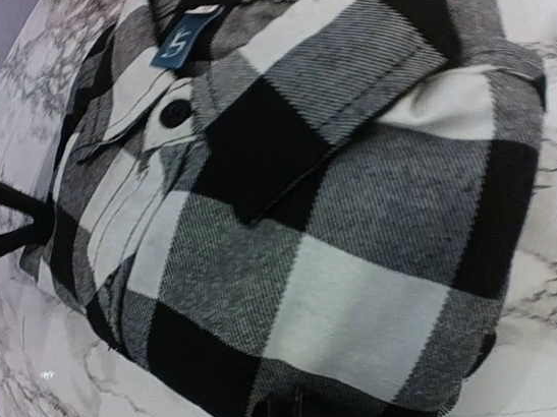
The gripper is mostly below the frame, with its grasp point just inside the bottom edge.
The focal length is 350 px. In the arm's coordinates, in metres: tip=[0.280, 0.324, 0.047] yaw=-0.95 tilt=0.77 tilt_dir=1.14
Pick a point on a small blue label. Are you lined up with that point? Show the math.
Small blue label: pixel (173, 52)
Where the gripper would land if it went straight down: (315, 388)
Offset right in the image ≈ -0.034 m
Offset up in the image ≈ 0.125 m
Image right, in the arm's axes = (cos(yaw), sin(yaw)) = (cos(-0.95), sin(-0.95)) = (0.582, -0.813)
Image up, in the arm's axes = (-sin(yaw), cos(yaw)) = (0.813, 0.582)
Move = offset right · image right + offset up · image up = -0.034 · (0.582, -0.813) + 0.125 · (0.813, 0.582) = (0.082, 0.100) m
Goal = tip + move = (0.280, 0.324) + (0.082, 0.100) = (0.362, 0.424) m
Length of the move = √(0.082² + 0.100²) = 0.129 m
Lined up (within 0.02 m)? 0.129 ≥ 0.02, so no
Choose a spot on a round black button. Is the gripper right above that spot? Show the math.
Round black button: pixel (175, 113)
Where the gripper would land if it went straight down: (315, 388)
Offset right in the image ≈ -0.027 m
Offset up in the image ≈ 0.094 m
Image right, in the arm's axes = (cos(yaw), sin(yaw)) = (cos(-0.95), sin(-0.95)) = (0.582, -0.813)
Image up, in the arm's axes = (-sin(yaw), cos(yaw)) = (0.813, 0.582)
Move = offset right · image right + offset up · image up = -0.027 · (0.582, -0.813) + 0.094 · (0.813, 0.582) = (0.061, 0.077) m
Goal = tip + move = (0.280, 0.324) + (0.061, 0.077) = (0.341, 0.401) m
Length of the move = √(0.061² + 0.077²) = 0.098 m
Lined up (within 0.02 m)? 0.098 ≥ 0.02, so no
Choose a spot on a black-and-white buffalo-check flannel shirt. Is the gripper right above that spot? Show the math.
Black-and-white buffalo-check flannel shirt: pixel (291, 212)
Where the gripper would land if it went straight down: (315, 388)
Offset right in the image ≈ 0.012 m, after correcting for the viewing angle (in raw pixels, the point is left of the landing spot)
Offset up in the image ≈ 0.056 m
Image right, in the arm's axes = (cos(yaw), sin(yaw)) = (cos(-0.95), sin(-0.95)) = (0.582, -0.813)
Image up, in the arm's axes = (-sin(yaw), cos(yaw)) = (0.813, 0.582)
Move = offset right · image right + offset up · image up = 0.012 · (0.582, -0.813) + 0.056 · (0.813, 0.582) = (0.053, 0.023) m
Goal = tip + move = (0.280, 0.324) + (0.053, 0.023) = (0.333, 0.347) m
Length of the move = √(0.053² + 0.023²) = 0.058 m
Lined up (within 0.02 m)? 0.058 ≥ 0.02, so no
